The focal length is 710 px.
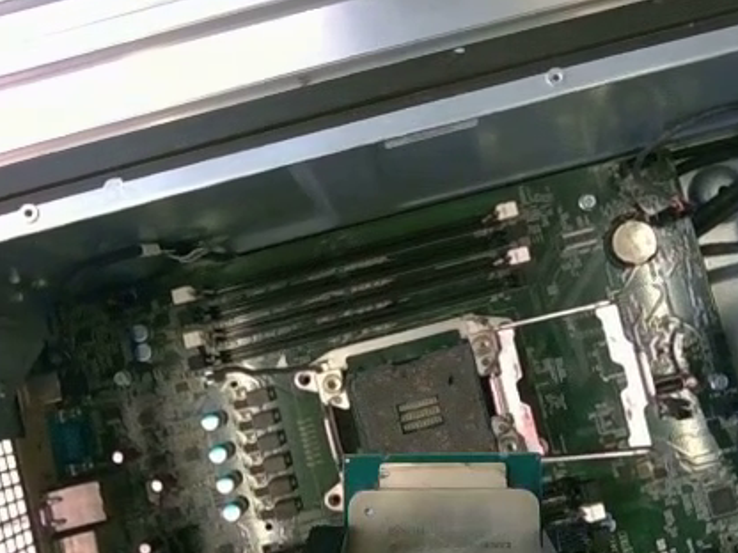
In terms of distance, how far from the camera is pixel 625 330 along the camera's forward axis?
0.315 meters

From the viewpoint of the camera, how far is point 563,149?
0.937 ft

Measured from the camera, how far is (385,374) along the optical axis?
317mm

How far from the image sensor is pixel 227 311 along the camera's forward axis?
1.063 ft

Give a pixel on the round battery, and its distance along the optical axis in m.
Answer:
(632,236), 0.313 m

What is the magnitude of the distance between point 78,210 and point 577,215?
21.9cm

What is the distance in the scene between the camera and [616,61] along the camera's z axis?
0.577ft

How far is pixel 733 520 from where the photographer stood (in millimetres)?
304

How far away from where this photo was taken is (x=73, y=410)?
326 millimetres

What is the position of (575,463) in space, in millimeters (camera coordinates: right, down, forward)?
(93, 84, 310)

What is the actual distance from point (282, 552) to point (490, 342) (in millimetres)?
131

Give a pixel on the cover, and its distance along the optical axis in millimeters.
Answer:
(621, 374), 313 millimeters

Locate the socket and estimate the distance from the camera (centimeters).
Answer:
(416, 394), 31.5 centimeters

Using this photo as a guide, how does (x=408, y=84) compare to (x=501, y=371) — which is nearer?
(x=408, y=84)

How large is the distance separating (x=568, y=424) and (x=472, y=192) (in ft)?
0.373

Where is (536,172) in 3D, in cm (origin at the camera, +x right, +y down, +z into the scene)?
(7.7, -4.8, 32.1)

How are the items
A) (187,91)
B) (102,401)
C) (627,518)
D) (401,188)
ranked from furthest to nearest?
(187,91)
(102,401)
(627,518)
(401,188)

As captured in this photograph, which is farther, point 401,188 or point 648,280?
point 648,280

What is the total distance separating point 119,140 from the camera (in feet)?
0.601
